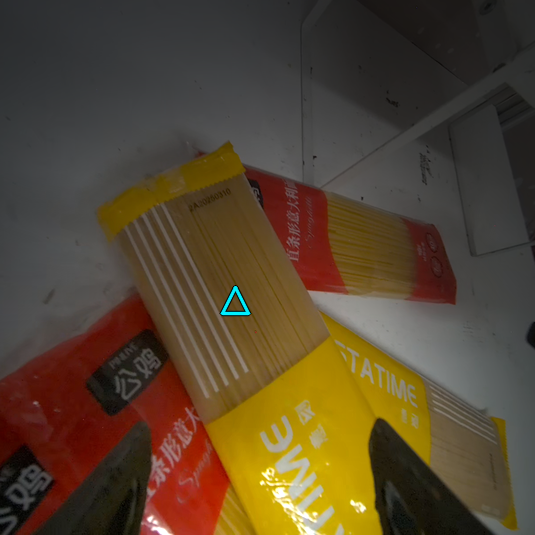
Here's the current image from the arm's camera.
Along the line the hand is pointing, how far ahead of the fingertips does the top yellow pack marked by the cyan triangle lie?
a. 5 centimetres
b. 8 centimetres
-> b
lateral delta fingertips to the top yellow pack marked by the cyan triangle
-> 1 centimetre to the left
